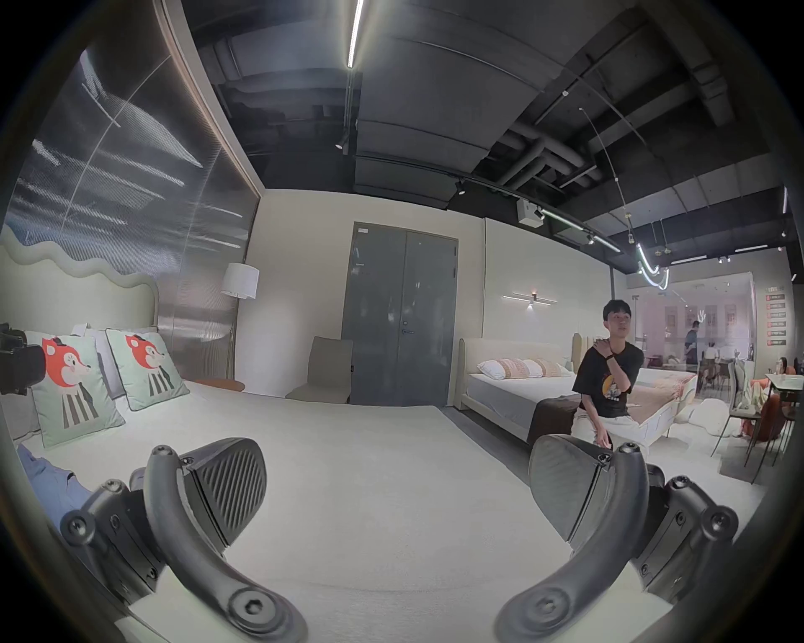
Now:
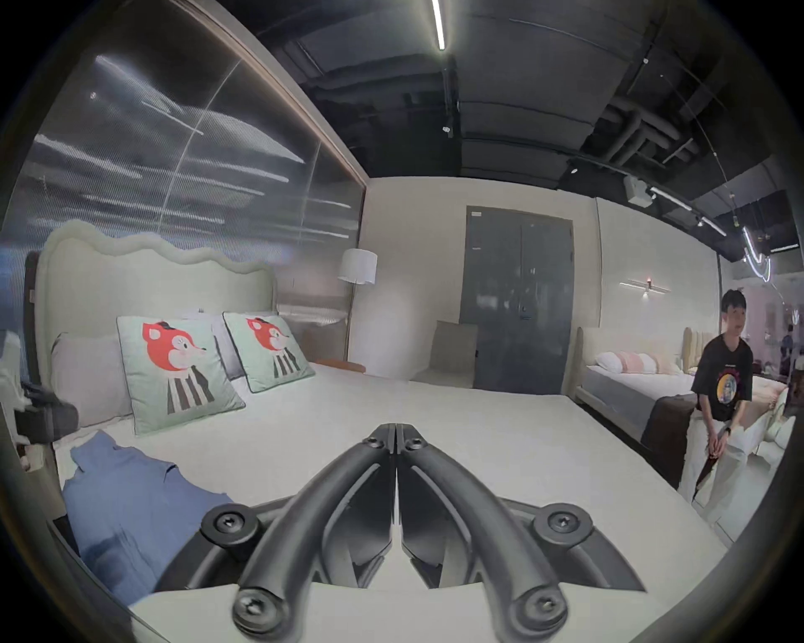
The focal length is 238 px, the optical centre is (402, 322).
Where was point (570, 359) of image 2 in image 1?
[455, 369]
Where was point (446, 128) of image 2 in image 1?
[339, 145]
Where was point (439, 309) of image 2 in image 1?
[321, 325]
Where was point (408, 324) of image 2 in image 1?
[292, 340]
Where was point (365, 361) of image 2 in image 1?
[245, 378]
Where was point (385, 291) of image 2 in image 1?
[269, 306]
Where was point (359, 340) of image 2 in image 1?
[242, 356]
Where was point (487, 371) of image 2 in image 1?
[374, 383]
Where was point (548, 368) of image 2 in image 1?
[433, 378]
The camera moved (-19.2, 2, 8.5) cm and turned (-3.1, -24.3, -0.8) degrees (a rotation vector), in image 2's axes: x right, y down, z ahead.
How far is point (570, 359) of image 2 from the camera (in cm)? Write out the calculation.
Match in image 1: (455, 369)
Lens distortion: too large to triangulate
Estimated depth ≈ 248.1 cm
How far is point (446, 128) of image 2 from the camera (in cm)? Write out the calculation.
Match in image 1: (339, 145)
Lens distortion: too large to triangulate
Estimated depth ≈ 159.5 cm
